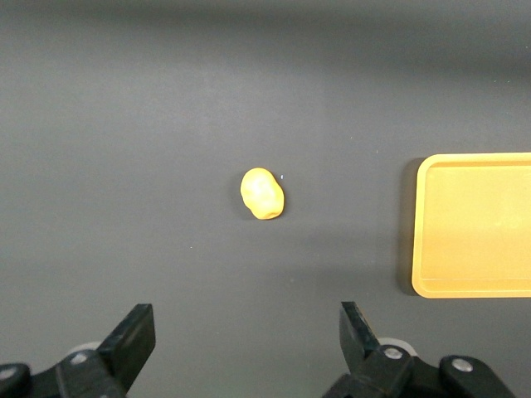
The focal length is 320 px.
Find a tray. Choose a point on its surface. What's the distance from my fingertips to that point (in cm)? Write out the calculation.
Where the fingertips would meet: pixel (247, 324), depth ≈ 16.4 cm
Tray: pixel (473, 211), depth ≈ 58.8 cm
Forward = object depth − fingertip depth = 58.8 − 16.4 = 42.4 cm
Right of the fingertips ≈ 38.8 cm
Down from the fingertips ≈ -4.7 cm
Straight-line distance = √(forward² + right² + down²) = √(42.4² + 38.8² + (-4.7)²) = 57.7 cm
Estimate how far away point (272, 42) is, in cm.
56.0
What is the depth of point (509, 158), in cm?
55.4
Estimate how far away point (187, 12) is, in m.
0.557
